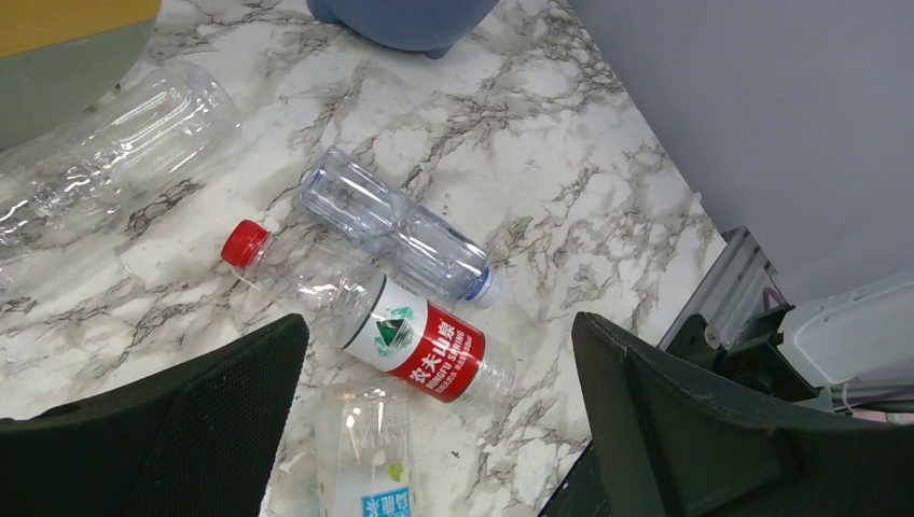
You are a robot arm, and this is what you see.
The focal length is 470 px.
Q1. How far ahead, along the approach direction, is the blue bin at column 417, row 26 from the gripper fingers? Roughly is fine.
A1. 35 centimetres.

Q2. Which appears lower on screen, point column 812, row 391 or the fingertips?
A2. Point column 812, row 391.

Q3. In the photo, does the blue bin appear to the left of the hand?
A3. Yes.

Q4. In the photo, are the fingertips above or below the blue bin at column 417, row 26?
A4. Below.

